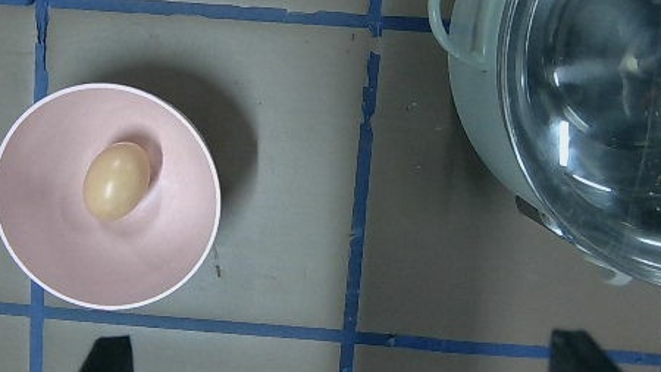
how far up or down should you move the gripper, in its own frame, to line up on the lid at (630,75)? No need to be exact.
Up 5 centimeters.
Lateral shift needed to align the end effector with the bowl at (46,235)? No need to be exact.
Left 18 centimeters.
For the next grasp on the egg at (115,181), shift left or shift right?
Left.
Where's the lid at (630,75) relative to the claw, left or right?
Right.
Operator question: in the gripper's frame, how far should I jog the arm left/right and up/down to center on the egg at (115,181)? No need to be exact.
Left 13 centimeters and down 3 centimeters.
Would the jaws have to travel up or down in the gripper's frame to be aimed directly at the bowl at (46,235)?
Down.
